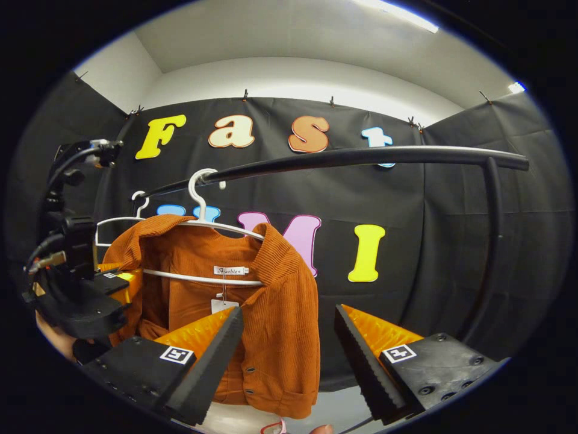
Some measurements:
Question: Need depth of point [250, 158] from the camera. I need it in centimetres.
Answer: 81.8 centimetres.

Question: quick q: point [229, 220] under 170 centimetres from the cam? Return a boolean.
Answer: True

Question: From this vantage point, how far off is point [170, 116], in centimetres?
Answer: 79.1 centimetres.

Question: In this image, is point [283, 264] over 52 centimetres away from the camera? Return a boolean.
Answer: False

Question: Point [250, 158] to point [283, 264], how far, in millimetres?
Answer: 679 millimetres.

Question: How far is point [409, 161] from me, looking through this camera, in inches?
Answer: 5.4 inches.

